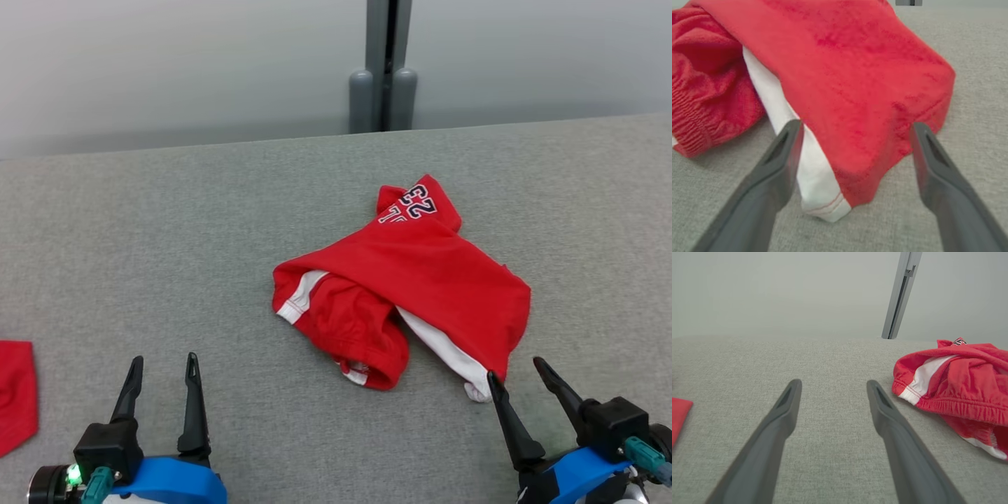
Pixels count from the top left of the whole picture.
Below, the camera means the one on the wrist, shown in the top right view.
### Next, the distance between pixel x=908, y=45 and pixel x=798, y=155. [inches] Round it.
approximately 5 in

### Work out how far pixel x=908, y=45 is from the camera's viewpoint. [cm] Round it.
approximately 17 cm

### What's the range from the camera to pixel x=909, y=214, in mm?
approximately 135 mm

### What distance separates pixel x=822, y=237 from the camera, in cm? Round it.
approximately 13 cm

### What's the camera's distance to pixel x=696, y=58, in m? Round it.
approximately 0.17 m

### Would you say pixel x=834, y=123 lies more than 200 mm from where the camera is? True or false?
false

